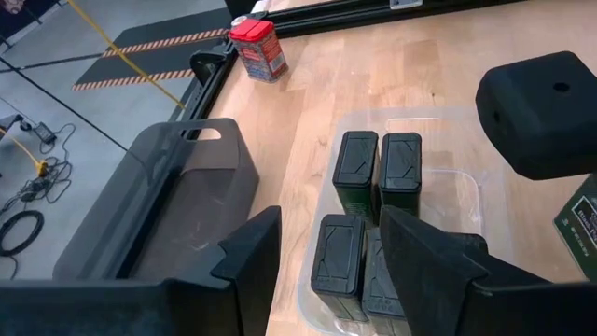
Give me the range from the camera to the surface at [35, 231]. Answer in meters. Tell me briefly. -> 1.77 metres from the camera.
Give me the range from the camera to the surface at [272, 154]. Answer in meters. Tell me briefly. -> 0.40 metres from the camera.
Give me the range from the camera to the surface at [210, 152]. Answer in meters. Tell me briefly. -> 0.38 metres from the camera.
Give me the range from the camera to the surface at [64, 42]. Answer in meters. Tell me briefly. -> 3.66 metres from the camera.
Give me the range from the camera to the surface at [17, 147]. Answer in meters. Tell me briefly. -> 2.43 metres from the camera.
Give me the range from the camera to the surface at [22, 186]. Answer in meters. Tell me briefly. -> 2.09 metres from the camera.
